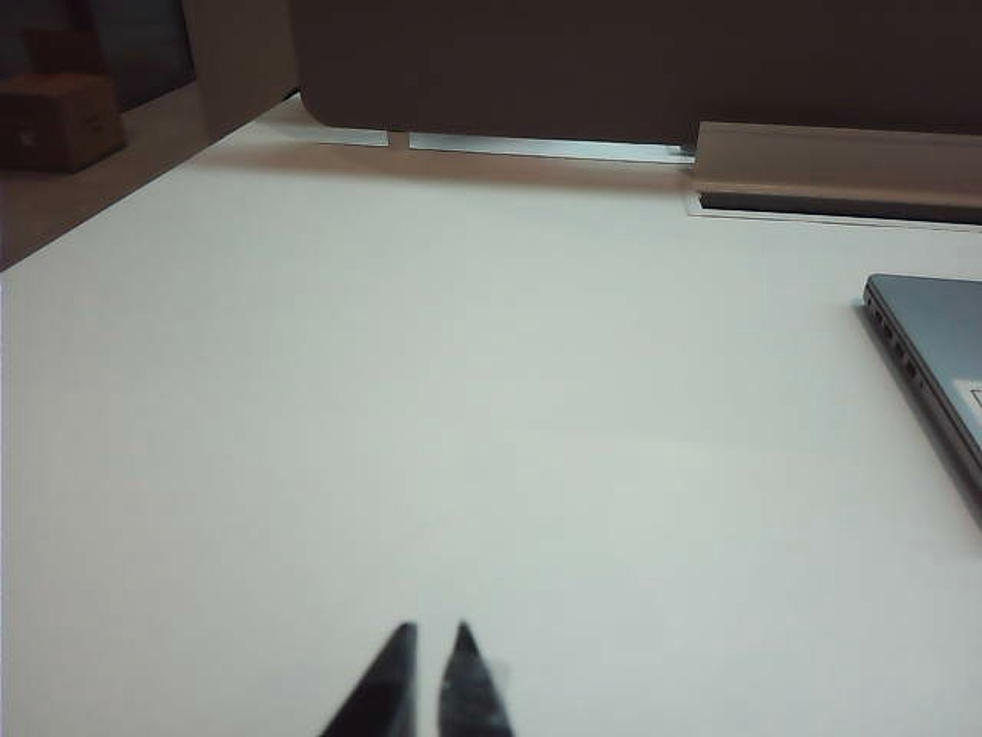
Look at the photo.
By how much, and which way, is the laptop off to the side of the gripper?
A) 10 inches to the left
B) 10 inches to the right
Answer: B
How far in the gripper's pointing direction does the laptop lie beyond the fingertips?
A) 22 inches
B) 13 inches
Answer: B
